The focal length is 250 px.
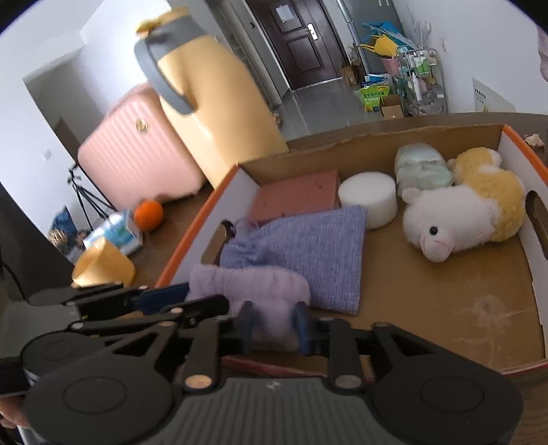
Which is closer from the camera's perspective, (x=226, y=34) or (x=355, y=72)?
(x=226, y=34)

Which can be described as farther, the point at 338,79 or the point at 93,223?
the point at 338,79

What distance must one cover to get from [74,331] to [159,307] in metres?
0.076

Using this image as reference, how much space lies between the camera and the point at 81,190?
1915 mm

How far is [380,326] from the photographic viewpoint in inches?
3.38

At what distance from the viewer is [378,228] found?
0.756ft

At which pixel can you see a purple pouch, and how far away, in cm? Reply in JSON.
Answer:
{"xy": [308, 246], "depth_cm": 20.8}

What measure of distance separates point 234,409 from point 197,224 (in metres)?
0.216

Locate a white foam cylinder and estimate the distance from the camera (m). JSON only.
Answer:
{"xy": [368, 202], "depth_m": 0.218}

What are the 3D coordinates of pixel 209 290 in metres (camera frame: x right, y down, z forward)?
(-0.046, 0.030, 0.171)

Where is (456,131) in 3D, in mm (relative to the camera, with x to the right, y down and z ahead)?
(179, -115, 185)

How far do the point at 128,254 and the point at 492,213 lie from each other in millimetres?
536

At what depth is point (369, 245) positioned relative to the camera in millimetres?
223

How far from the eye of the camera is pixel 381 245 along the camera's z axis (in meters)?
0.217

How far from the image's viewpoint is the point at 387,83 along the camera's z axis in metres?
1.918

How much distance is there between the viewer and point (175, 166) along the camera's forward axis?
1.372 feet

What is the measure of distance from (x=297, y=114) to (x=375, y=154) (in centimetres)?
316.3

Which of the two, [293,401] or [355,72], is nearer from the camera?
[293,401]

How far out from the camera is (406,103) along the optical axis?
1579mm
